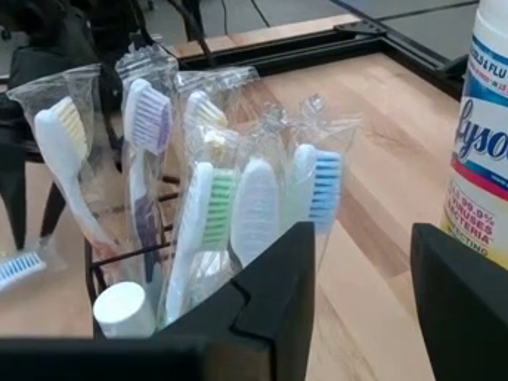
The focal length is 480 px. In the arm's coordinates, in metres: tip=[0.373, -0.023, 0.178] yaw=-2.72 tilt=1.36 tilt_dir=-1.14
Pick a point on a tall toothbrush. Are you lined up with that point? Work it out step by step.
Tall toothbrush: at (207, 204)
Where the gripper would land if lowered straight down: below the picture
Error right in the picture ≈ -0.045 m
Error up in the picture ≈ 0.038 m
Picture right, in the arm's axes = (cos(yaw), sin(yaw)) = (cos(-2.72), sin(-2.72)) = (-0.912, -0.409)
Picture up, in the arm's axes = (-sin(yaw), cos(yaw)) = (0.409, -0.912)
Move = error right · picture right + error up · picture up = -0.045 · (-0.912, -0.409) + 0.038 · (0.409, -0.912) = (0.057, -0.016) m
New position = tip + move = (0.373, -0.023) + (0.057, -0.016) = (0.430, -0.039) m
Length of the move = √(0.057² + (-0.016)²) = 0.059 m
Lined up (within 0.02 m)? 0.059 ≥ 0.02, so no
